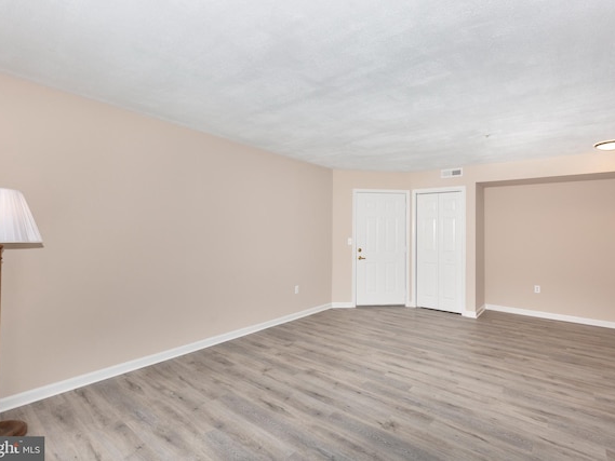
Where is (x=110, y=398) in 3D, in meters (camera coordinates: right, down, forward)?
(-1.55, 1.33, 2.50)

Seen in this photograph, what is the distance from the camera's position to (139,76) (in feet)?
7.62

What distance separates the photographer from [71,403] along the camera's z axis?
2.44 meters

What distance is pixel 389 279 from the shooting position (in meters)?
5.58

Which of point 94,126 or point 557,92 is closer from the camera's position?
point 557,92

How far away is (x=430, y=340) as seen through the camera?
12.6 feet

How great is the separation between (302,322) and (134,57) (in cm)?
374

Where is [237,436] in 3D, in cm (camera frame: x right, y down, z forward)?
(-46, 135, 206)

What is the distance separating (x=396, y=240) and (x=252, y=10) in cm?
461

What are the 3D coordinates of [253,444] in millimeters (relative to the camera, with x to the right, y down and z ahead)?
(-339, 1356, 1983)

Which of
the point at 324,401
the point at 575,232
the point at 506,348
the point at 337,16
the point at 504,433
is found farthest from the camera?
the point at 575,232

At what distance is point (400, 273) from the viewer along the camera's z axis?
18.3ft

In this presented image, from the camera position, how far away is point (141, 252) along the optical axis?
3.09 m

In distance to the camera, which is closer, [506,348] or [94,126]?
[94,126]

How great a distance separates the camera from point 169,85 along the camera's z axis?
2.46 metres

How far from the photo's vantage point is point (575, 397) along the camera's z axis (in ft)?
8.14

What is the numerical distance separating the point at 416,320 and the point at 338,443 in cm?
312

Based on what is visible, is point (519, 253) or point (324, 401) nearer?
point (324, 401)

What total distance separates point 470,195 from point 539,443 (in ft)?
12.3

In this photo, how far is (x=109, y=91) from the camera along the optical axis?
8.52ft

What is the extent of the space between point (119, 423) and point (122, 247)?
148 centimetres

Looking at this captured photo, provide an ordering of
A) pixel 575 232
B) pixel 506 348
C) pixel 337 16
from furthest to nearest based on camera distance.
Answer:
1. pixel 575 232
2. pixel 506 348
3. pixel 337 16

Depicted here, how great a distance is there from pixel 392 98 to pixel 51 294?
321 cm
